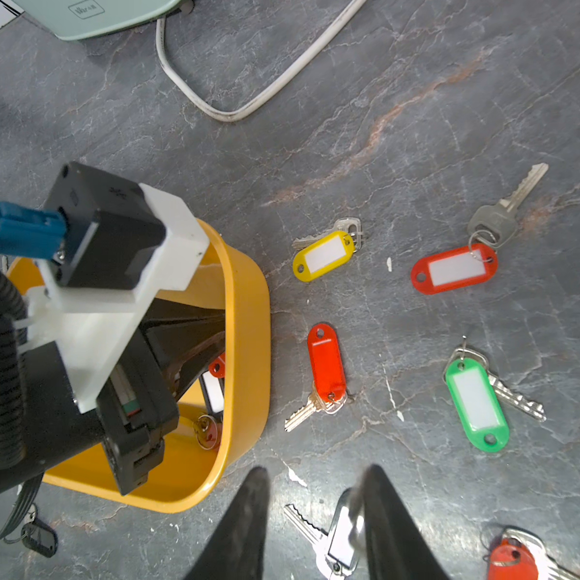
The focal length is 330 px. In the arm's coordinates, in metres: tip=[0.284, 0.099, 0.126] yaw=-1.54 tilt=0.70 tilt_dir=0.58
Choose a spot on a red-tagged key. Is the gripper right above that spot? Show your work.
Red-tagged key: pixel (449, 270)
Spot straight below the gripper: (395, 397)
Error right in the image: about 0.034 m
Error up in the image: about 0.073 m
Image right, in the arm's axes = (cos(yaw), sin(yaw)) = (cos(-1.54), sin(-1.54)) = (0.031, -1.000)
Image up, in the arm's axes = (-sin(yaw), cos(yaw)) = (1.000, 0.031)
Move = error right * image right + error up * image up = 0.034 * (0.031, -1.000) + 0.073 * (1.000, 0.031) = (0.074, -0.032) m
New position = tip + move = (0.284, 0.099) + (0.074, -0.032) = (0.358, 0.067) m
Length of the move = sqrt(0.074^2 + (-0.032)^2) = 0.081 m
Lined up (within 0.02 m)? 0.081 >= 0.02, so no
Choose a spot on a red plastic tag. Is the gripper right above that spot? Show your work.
Red plastic tag: pixel (323, 339)
Spot straight below the gripper: (395, 397)
Error right in the image: about -0.048 m
Error up in the image: about 0.032 m
Image right, in the arm's axes = (cos(yaw), sin(yaw)) = (cos(-1.54), sin(-1.54)) = (0.031, -1.000)
Image up, in the arm's axes = (-sin(yaw), cos(yaw)) = (1.000, 0.031)
Move = error right * image right + error up * image up = -0.048 * (0.031, -1.000) + 0.032 * (1.000, 0.031) = (0.031, 0.049) m
New position = tip + move = (0.284, 0.099) + (0.031, 0.049) = (0.315, 0.148) m
Length of the move = sqrt(0.031^2 + 0.049^2) = 0.058 m
Lined up (within 0.02 m)? 0.058 >= 0.02, so no
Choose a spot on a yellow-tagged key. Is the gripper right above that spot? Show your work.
Yellow-tagged key: pixel (330, 252)
Spot straight below the gripper: (395, 397)
Error right in the image: about -0.043 m
Error up in the image: about 0.089 m
Image right, in the arm's axes = (cos(yaw), sin(yaw)) = (cos(-1.54), sin(-1.54)) = (0.031, -1.000)
Image up, in the arm's axes = (-sin(yaw), cos(yaw)) = (1.000, 0.031)
Move = error right * image right + error up * image up = -0.043 * (0.031, -1.000) + 0.089 * (1.000, 0.031) = (0.088, 0.046) m
New position = tip + move = (0.284, 0.099) + (0.088, 0.046) = (0.372, 0.145) m
Length of the move = sqrt(0.088^2 + 0.046^2) = 0.099 m
Lined up (within 0.02 m)? 0.099 >= 0.02, so no
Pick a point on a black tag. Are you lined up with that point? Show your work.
Black tag: pixel (40, 538)
Spot straight below the gripper: (395, 397)
Error right in the image: about -0.344 m
Error up in the image: about -0.153 m
Image right, in the arm's axes = (cos(yaw), sin(yaw)) = (cos(-1.54), sin(-1.54)) = (0.031, -1.000)
Image up, in the arm's axes = (-sin(yaw), cos(yaw)) = (1.000, 0.031)
Move = error right * image right + error up * image up = -0.344 * (0.031, -1.000) + (-0.153) * (1.000, 0.031) = (-0.164, 0.339) m
New position = tip + move = (0.284, 0.099) + (-0.164, 0.339) = (0.120, 0.438) m
Length of the move = sqrt((-0.164)^2 + 0.339^2) = 0.377 m
Lined up (within 0.02 m)? 0.377 >= 0.02, so no
